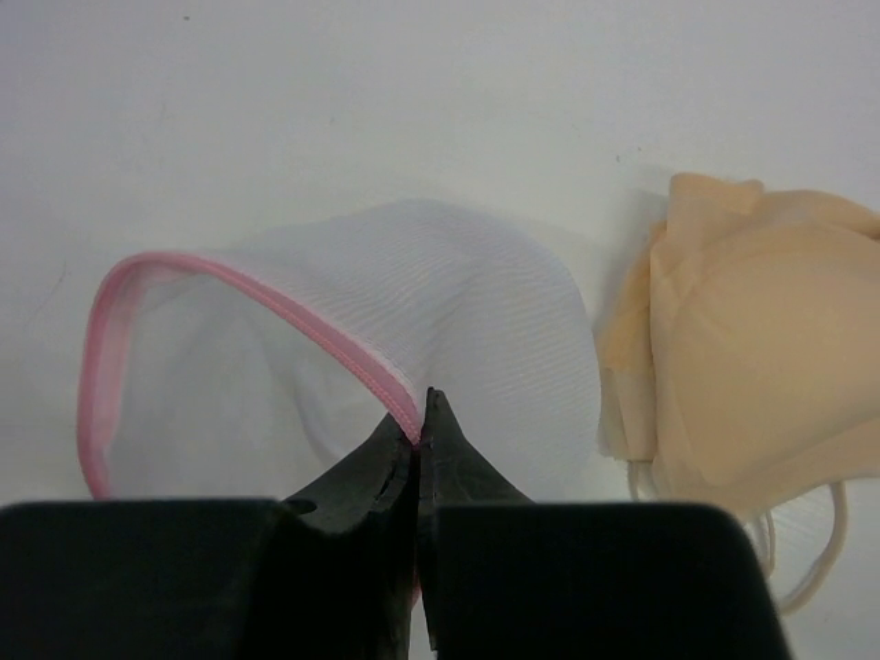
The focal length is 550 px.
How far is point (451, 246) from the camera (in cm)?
31.5
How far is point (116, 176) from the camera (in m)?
0.362
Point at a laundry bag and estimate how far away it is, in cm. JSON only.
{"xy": [242, 365], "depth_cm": 32.3}
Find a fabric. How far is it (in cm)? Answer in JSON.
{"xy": [740, 360], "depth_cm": 26.3}
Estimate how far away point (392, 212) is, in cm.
33.5
